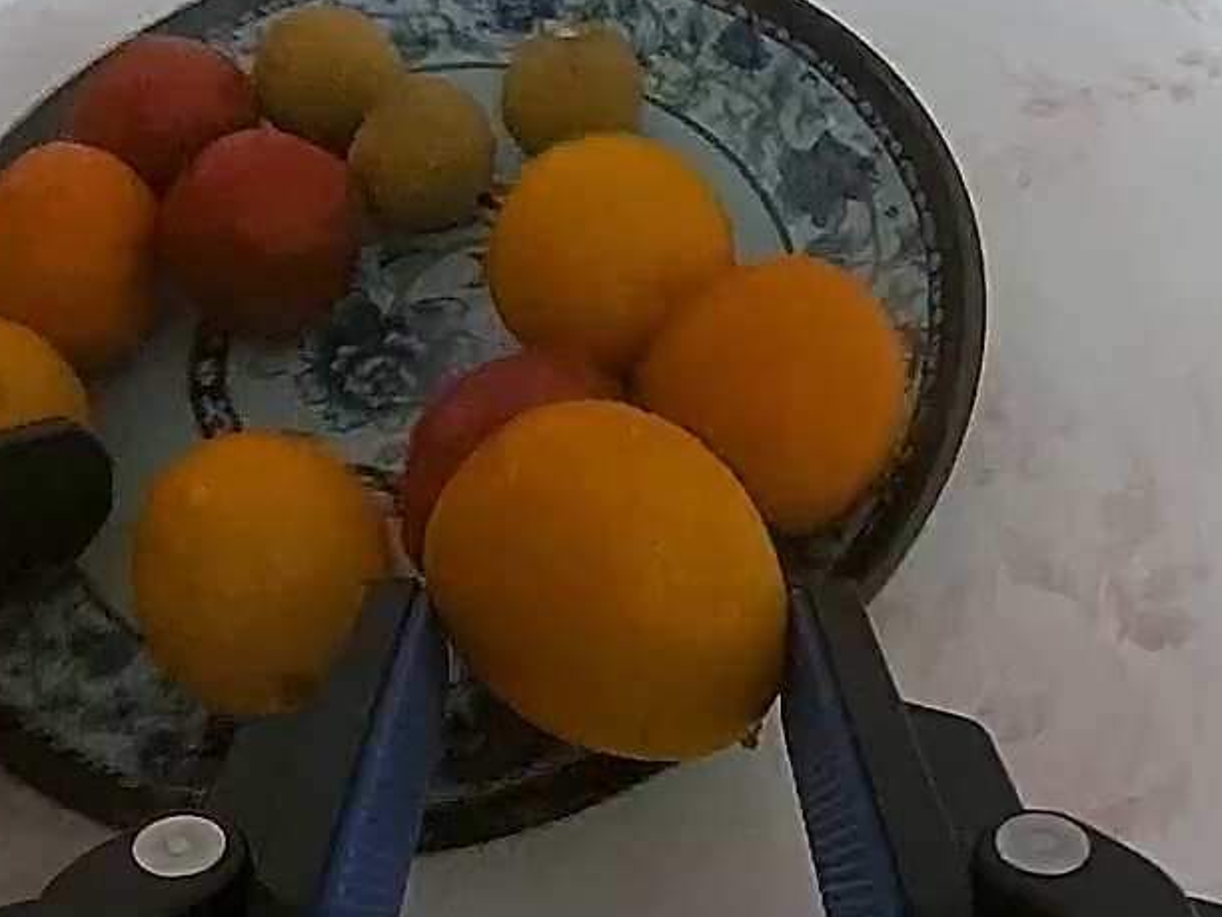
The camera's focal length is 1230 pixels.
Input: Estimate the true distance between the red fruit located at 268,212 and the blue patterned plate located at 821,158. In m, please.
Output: 0.087 metres
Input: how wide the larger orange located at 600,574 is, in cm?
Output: 3.8 centimetres
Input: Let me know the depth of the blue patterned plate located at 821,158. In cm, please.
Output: 19.5 centimetres
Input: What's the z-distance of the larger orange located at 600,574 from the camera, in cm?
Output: 11.0 centimetres
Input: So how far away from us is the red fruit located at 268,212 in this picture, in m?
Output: 0.173 metres
